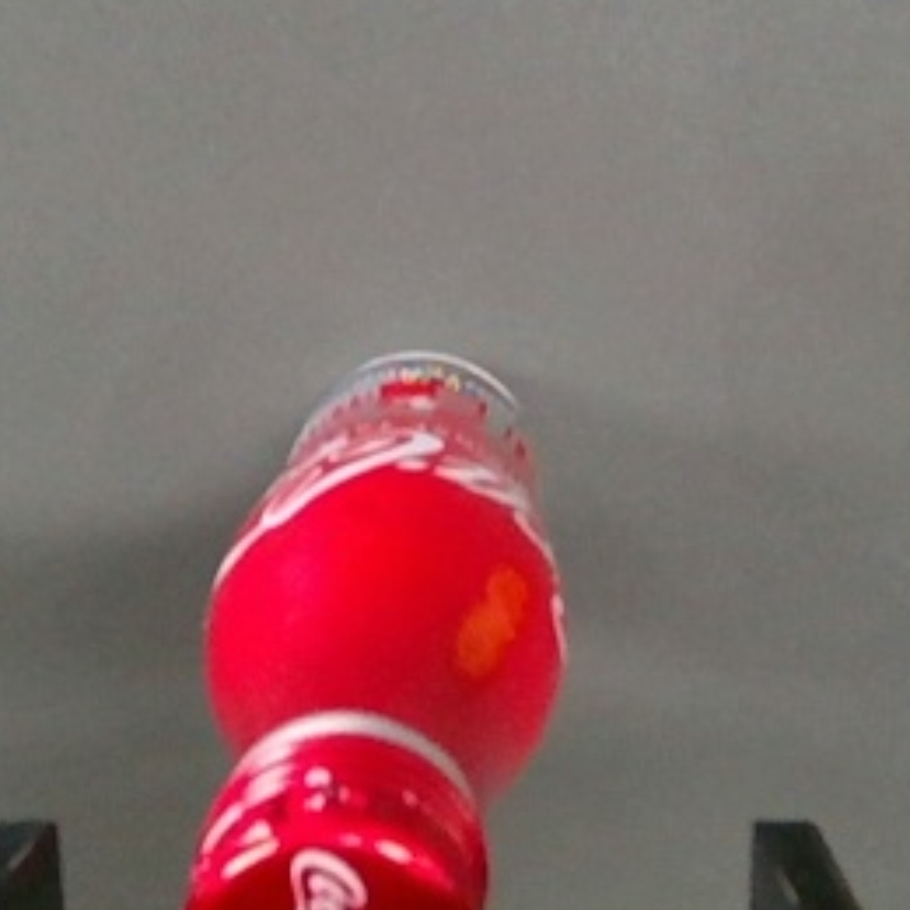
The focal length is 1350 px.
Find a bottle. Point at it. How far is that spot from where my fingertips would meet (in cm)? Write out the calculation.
Where the fingertips would meet: at (389, 861), depth ≈ 15.5 cm
Bottle: at (383, 642), depth ≈ 14.9 cm
Ahead = object depth − fingertip depth = 14.9 − 15.5 = -0.6 cm
Right of the fingertips ≈ 0.0 cm
Down from the fingertips ≈ -2.6 cm
Distance = √(ahead² + right² + down²) = √((-0.6)² + 0.0² + (-2.6)²) = 2.7 cm
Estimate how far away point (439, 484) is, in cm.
17.7
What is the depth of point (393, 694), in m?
0.142
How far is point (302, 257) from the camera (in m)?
0.289
